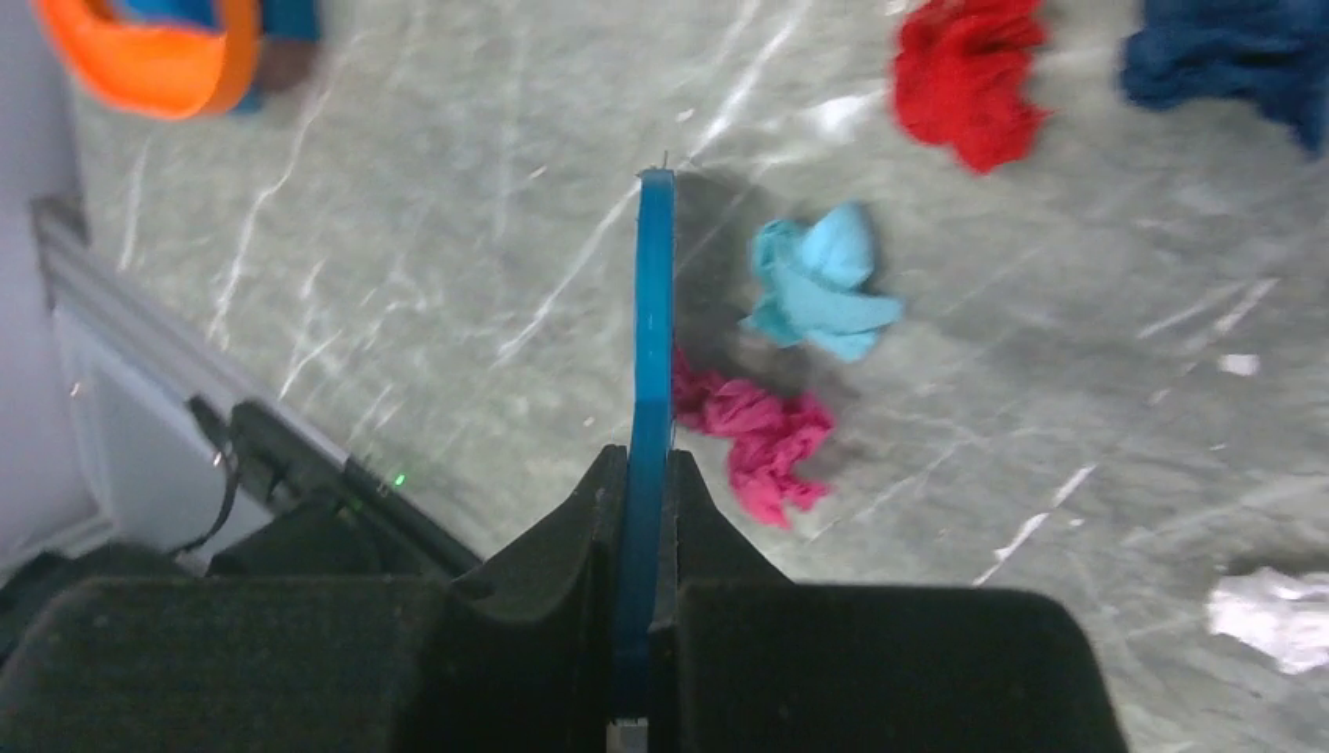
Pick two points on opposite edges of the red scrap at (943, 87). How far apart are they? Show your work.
True size ≈ 2.9 cm
Edge pixels: (890, 87), (1024, 87)
Size in the image = 1024 - 890 = 134 px
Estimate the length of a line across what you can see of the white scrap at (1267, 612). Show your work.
True size ≈ 2.3 cm
Edge pixels: (1267, 567), (1267, 654)
Size in the image = 654 - 567 = 87 px
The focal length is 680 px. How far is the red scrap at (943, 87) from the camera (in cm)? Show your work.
Depth = focal length · true size / size in the image = 680 · 2.9 / 134 = 14.7 cm
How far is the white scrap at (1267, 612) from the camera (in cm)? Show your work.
Depth = focal length · true size / size in the image = 680 · 2.3 / 87 = 18.0 cm
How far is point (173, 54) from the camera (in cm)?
26.2
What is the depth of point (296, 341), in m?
0.355
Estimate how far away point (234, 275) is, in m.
0.359
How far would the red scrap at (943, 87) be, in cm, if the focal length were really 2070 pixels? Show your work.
Depth = focal length · true size / size in the image = 2070 · 2.9 / 134 = 44.8 cm
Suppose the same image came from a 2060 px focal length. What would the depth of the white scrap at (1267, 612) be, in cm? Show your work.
Depth = focal length · true size / size in the image = 2060 · 2.3 / 87 = 54.5 cm
